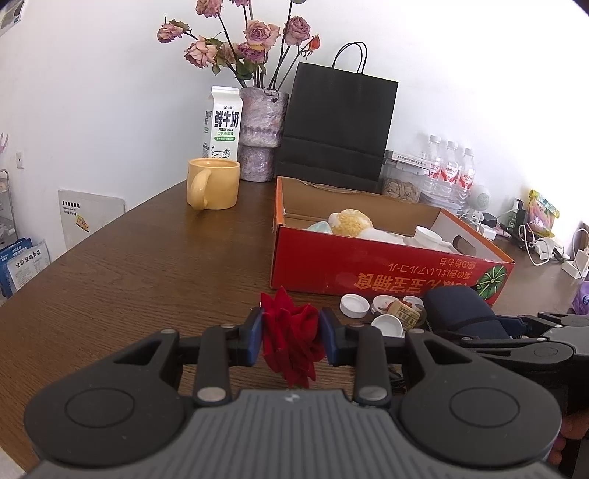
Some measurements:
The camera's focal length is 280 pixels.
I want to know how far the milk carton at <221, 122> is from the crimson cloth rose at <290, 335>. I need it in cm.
57.1
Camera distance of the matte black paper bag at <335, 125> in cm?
61.5
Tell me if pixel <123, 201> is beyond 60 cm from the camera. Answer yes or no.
Yes
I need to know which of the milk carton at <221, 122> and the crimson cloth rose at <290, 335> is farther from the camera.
milk carton
